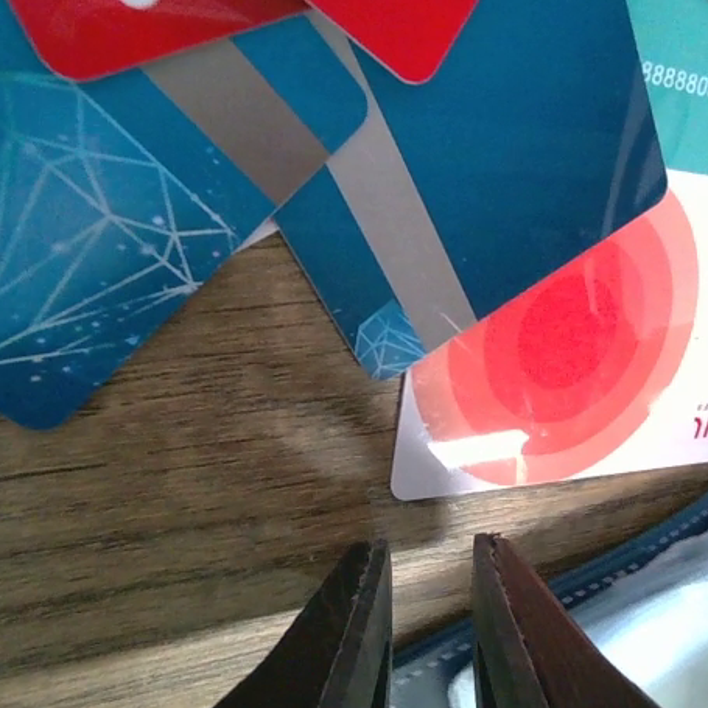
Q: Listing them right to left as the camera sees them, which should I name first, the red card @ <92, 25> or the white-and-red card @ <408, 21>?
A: the white-and-red card
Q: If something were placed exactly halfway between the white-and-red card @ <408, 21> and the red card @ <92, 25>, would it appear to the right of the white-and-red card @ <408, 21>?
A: no
